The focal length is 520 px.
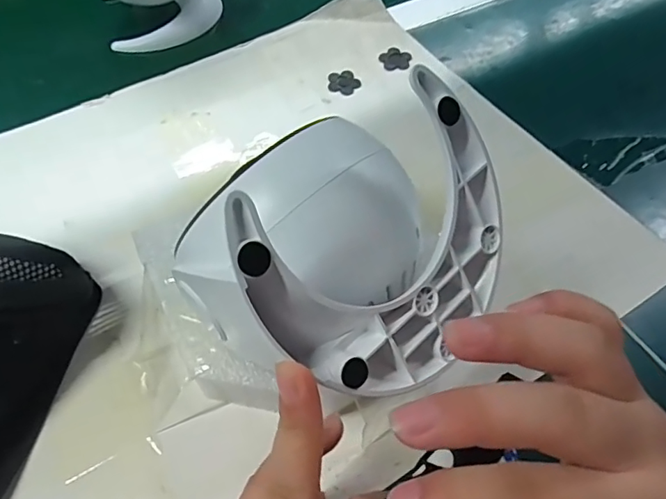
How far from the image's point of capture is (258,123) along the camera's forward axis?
0.390 metres

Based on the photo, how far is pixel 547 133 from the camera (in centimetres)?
38.8

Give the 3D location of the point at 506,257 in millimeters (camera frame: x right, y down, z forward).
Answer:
(113, 6, 341)

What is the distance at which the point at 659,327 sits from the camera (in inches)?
11.63

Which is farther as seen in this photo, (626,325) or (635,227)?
(635,227)

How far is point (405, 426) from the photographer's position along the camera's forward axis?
0.466 feet

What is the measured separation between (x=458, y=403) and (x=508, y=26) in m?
0.421

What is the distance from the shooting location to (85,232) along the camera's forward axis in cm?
32.8

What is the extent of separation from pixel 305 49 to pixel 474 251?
291mm

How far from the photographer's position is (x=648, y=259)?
32.8 cm

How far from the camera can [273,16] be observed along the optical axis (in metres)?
0.478

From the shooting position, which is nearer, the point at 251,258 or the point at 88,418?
the point at 251,258

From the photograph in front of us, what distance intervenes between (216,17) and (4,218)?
0.865 ft

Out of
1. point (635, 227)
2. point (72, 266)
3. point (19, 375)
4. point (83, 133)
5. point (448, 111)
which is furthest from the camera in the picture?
point (83, 133)

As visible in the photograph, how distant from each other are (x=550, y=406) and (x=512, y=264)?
21.0cm

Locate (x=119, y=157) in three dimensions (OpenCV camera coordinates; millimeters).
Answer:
(-153, -66, 369)

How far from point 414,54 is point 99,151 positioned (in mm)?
262

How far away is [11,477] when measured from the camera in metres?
0.245

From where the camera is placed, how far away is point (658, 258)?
327 millimetres

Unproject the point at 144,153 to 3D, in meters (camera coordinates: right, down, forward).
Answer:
(-0.136, -0.069, 0.371)

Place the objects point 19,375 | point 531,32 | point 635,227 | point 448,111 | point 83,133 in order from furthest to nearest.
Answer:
point 531,32
point 83,133
point 635,227
point 19,375
point 448,111

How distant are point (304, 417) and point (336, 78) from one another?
31.8 centimetres

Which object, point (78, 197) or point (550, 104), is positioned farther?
point (550, 104)
